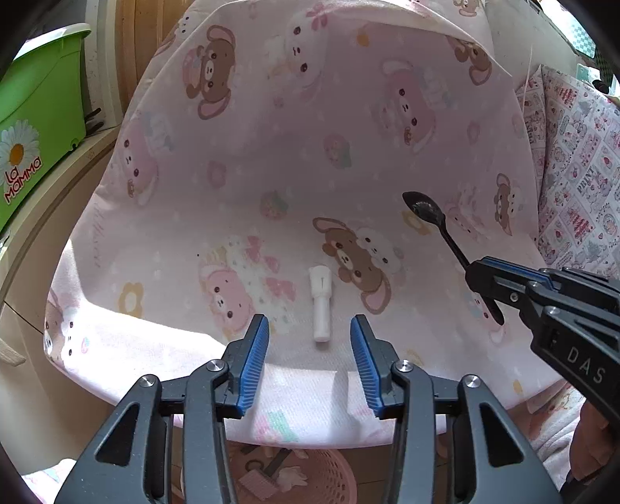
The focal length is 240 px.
So which is further, the pink bear-print cloth at column 271, row 155 or the black plastic spoon at column 440, row 223?
Of the pink bear-print cloth at column 271, row 155 and the black plastic spoon at column 440, row 223, the more distant from the viewpoint is the pink bear-print cloth.
In this picture, how far from the camera is the spot at pixel column 415, row 369 in mm?
The distance between the lens and the spot at pixel column 415, row 369 is 72 millimetres.
How far away does the small white plastic tube at column 321, row 301 sit from the point where this was shot in mm?
As far as I can tell, the small white plastic tube at column 321, row 301 is 159 millimetres from the camera.
From this vantage point, how far off is the spot at pixel column 399, row 317 in mm?
The camera sees the spot at pixel column 399, row 317 at a depth of 159 millimetres.
depth of the spot at pixel column 243, row 125
Give it in mm.
The z-distance from the camera to the spot at pixel column 243, row 125 is 183 millimetres.
What is the Euclidean distance between the black plastic spoon at column 440, row 223 and the small white plastic tube at column 321, row 301 in mm?
From the black plastic spoon at column 440, row 223 to the small white plastic tube at column 321, row 301 it is 100 millimetres.
What depth would a depth sensor at the camera report for the spot at pixel column 382, row 159 in mm?
In camera coordinates, the spot at pixel column 382, row 159 has a depth of 201 millimetres.
